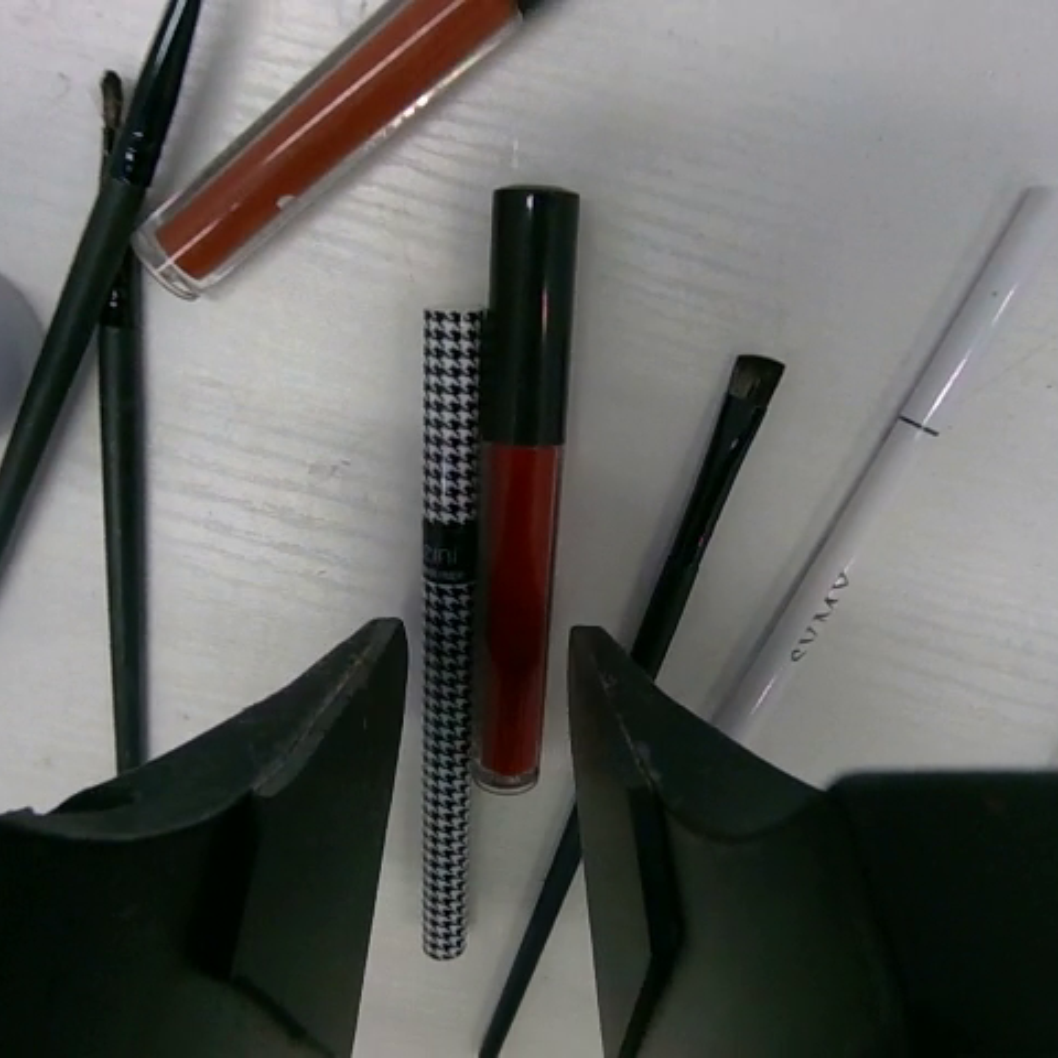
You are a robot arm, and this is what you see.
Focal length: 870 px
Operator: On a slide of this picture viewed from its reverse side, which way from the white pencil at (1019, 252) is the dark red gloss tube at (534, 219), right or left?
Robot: right
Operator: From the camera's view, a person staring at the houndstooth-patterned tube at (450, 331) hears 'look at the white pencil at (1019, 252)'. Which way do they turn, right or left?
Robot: right
